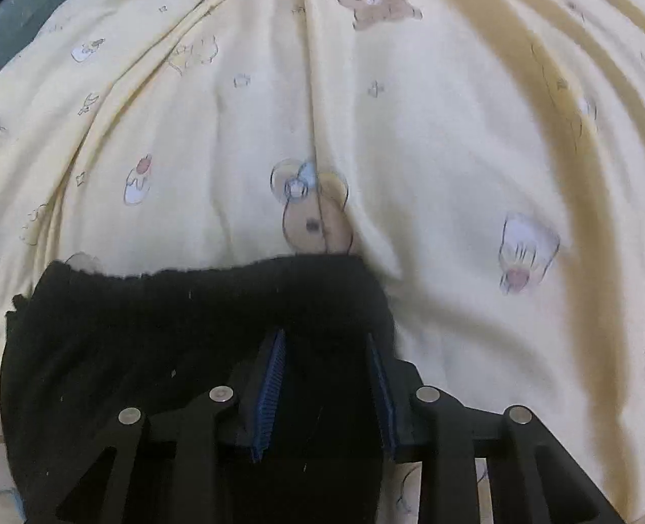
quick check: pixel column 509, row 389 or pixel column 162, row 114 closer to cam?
pixel column 509, row 389

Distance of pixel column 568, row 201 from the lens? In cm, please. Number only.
9.5

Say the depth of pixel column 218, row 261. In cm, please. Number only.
12.8

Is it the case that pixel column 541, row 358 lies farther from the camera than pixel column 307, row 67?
No.

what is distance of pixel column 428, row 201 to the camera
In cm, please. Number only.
11.0

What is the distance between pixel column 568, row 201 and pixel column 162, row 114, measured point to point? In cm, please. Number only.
22.3

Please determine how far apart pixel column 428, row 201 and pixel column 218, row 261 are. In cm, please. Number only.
8.8

